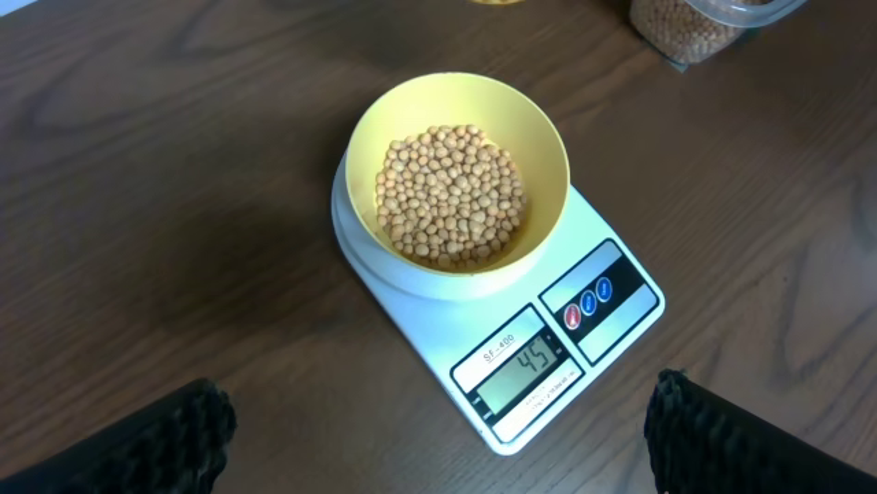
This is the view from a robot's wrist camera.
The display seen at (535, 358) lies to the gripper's right.
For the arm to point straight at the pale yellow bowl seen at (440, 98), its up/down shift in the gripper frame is 3.5 cm up.
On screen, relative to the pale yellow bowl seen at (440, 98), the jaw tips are lower.
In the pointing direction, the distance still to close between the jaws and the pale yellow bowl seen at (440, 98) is 20.7 cm.
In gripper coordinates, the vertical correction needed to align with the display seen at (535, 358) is 10.8 cm down.
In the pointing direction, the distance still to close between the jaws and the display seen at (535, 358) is 14.3 cm.
